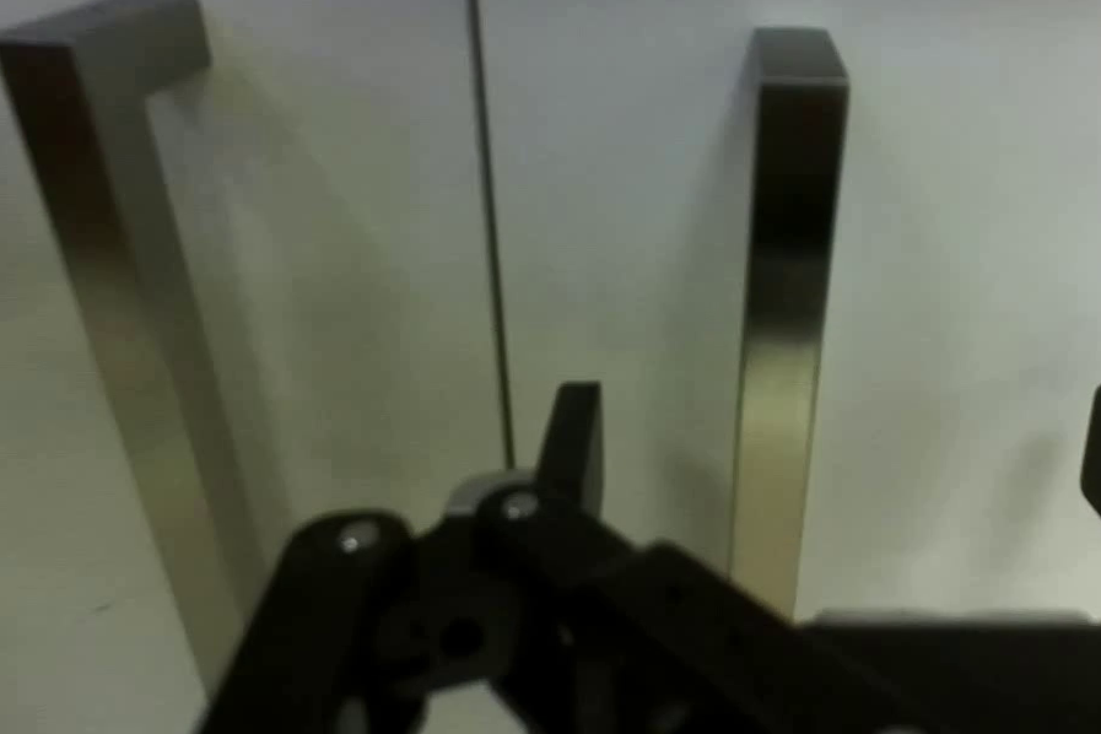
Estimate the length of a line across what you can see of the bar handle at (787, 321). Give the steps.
True size ≈ 1.3 cm
Edges: (743, 320), (825, 323)
Apparent size = √((825 − 743)² + (323 − 320)²) = 82 px
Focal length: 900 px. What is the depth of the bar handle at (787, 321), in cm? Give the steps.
Distance from the camera = focal length × true size / apparent size = 900 × 1.3 / 82 = 14.3 cm
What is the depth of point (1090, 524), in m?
0.193
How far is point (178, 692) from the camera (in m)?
0.244
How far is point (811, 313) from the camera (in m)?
0.139
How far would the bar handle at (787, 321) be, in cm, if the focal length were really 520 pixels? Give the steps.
Distance from the camera = focal length × true size / apparent size = 520 × 1.3 / 82 = 8.2 cm
